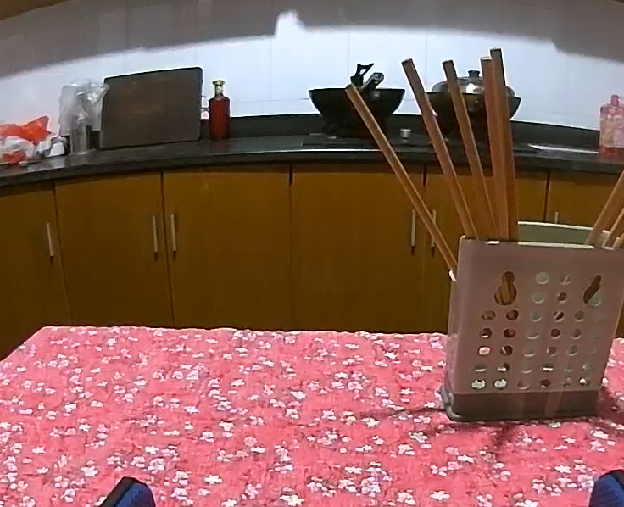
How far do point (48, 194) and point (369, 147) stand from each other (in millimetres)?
1005

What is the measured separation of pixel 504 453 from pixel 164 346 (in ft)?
1.131

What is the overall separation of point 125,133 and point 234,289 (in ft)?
2.880

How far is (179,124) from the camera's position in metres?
1.966

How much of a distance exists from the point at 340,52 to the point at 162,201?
923mm

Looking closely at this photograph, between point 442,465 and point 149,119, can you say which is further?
point 149,119

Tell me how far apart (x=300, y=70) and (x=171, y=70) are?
1.654ft

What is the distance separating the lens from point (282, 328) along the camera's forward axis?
5.232 feet

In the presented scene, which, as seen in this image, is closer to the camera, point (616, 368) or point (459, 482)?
point (459, 482)

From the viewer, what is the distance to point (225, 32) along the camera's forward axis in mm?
1933

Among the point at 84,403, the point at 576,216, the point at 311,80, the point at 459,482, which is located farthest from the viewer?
the point at 311,80

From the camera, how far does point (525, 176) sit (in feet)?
4.757

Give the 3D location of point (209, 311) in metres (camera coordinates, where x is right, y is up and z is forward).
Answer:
(-0.317, -0.173, 1.593)

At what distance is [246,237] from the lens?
153.1cm

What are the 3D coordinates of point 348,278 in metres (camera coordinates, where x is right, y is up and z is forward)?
(0.106, -0.073, 1.549)

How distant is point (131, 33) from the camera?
1945 mm

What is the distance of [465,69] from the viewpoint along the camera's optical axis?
1.916 m

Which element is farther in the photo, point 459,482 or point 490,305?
point 490,305

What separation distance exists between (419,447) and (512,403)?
0.283 ft

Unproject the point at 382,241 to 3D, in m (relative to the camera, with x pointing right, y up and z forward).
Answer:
(0.205, 0.037, 1.516)

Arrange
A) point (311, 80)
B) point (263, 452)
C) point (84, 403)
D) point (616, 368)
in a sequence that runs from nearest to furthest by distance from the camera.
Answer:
1. point (263, 452)
2. point (84, 403)
3. point (616, 368)
4. point (311, 80)

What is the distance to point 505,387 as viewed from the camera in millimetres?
368

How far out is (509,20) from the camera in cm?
186.0
